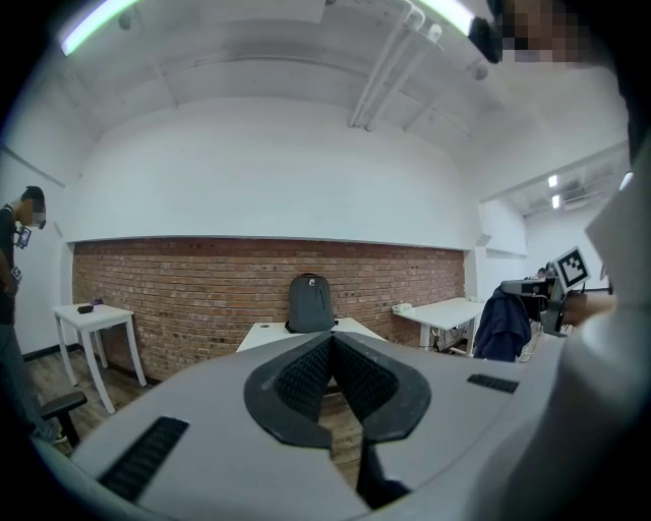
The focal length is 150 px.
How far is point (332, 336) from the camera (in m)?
0.101
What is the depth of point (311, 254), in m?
1.259
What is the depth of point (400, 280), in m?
1.444
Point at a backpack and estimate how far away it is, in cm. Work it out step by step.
Position in the image: (310, 308)
Edge pixels: (290, 303), (331, 303)
Size in pixels = 331 - 290 = 41 px
Real size ≈ 27.3 cm
Distance = focal length × real size / size in pixels = 150 × 27.3 / 41 = 99.9 cm
